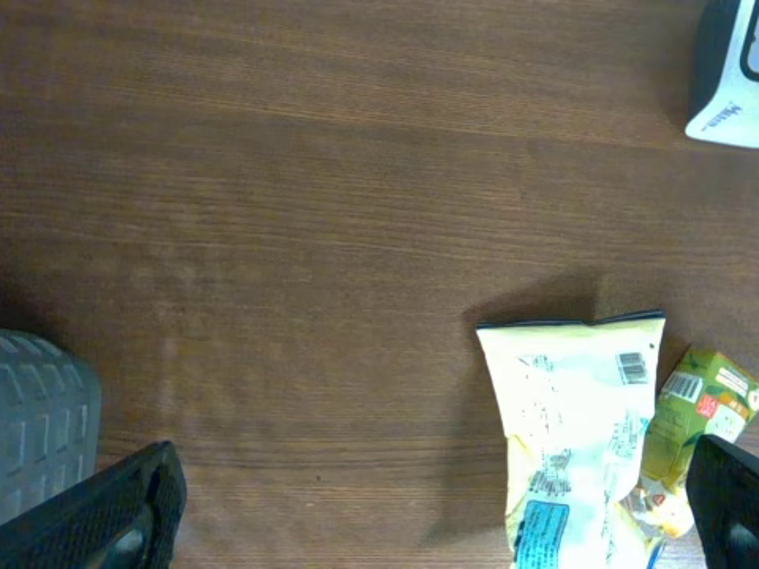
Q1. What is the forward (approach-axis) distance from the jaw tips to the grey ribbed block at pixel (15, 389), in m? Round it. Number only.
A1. 0.15

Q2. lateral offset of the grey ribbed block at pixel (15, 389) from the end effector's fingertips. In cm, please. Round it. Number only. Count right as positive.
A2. -23

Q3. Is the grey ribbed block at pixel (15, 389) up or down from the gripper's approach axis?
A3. down

